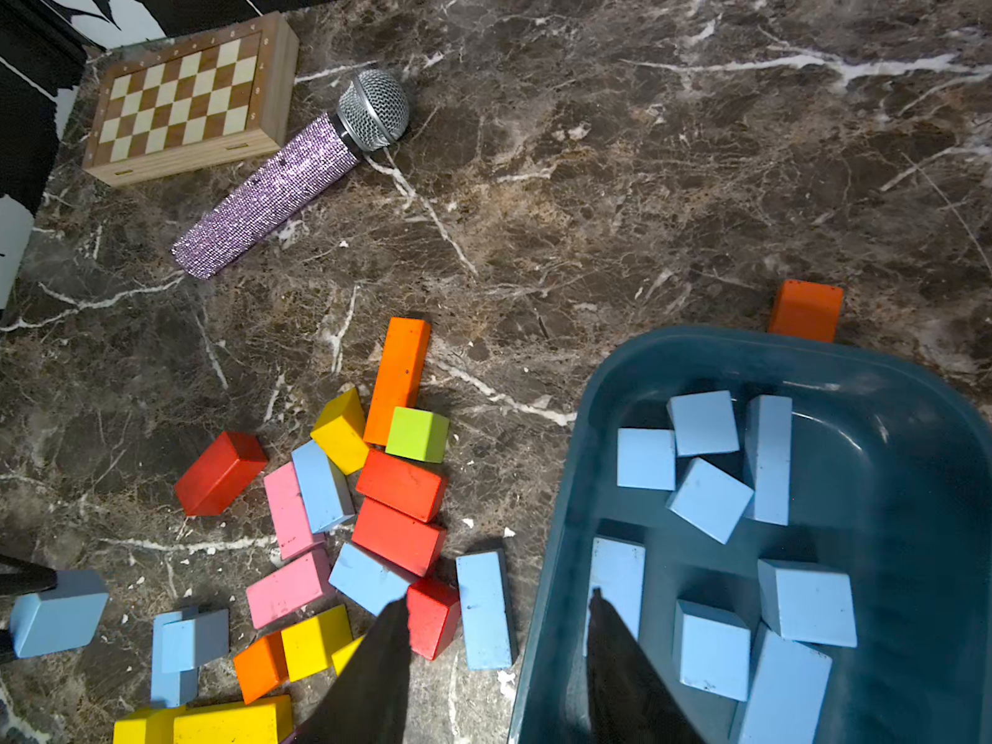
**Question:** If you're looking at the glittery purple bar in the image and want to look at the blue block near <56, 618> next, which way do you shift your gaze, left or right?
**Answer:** Left.

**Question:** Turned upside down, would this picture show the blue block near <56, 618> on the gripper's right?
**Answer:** Yes.

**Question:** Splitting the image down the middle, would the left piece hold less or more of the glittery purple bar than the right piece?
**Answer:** More.

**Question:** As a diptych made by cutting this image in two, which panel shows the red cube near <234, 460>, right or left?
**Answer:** Left.

